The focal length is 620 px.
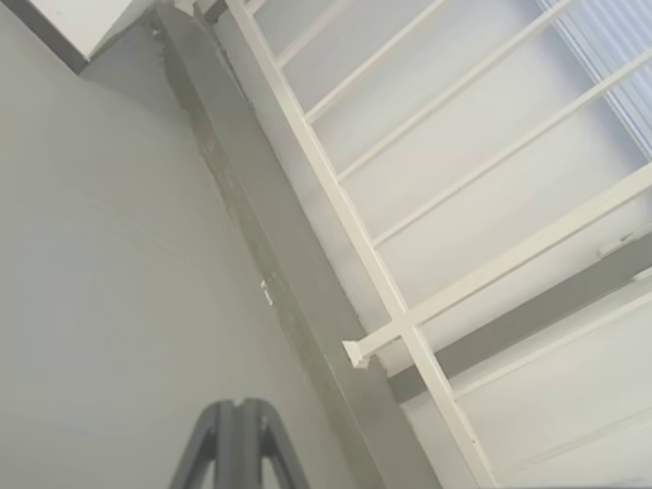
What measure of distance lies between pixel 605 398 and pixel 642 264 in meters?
0.222

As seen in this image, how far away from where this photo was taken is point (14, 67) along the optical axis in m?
1.020

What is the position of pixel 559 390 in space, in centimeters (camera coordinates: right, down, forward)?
(38.8, 24.6, 103.7)

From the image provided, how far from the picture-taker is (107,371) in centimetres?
79.9

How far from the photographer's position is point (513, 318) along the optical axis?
1065 mm

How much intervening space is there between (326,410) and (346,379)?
76mm

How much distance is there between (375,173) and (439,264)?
8.39 inches

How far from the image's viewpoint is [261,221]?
1142 millimetres

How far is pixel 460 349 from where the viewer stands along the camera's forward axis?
43.37 inches

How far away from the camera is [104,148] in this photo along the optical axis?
1080mm

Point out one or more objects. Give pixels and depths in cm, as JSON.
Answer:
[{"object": "white railing", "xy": [521, 183], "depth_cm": 107.7}]

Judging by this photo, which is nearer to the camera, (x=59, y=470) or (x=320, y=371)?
(x=59, y=470)

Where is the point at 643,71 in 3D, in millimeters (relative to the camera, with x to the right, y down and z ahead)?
(486, -262, 1010)

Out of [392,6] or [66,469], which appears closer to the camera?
[66,469]

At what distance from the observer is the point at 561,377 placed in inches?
40.80

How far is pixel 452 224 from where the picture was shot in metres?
1.124

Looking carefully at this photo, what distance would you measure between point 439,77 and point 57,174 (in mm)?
683
